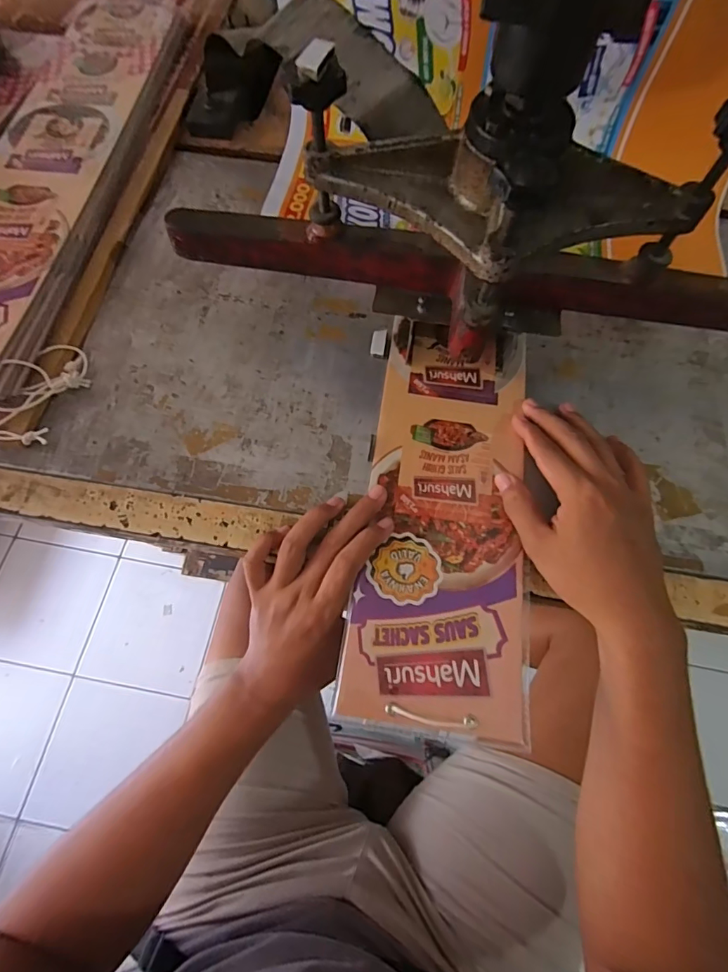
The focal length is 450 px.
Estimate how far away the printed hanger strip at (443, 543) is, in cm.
35.8
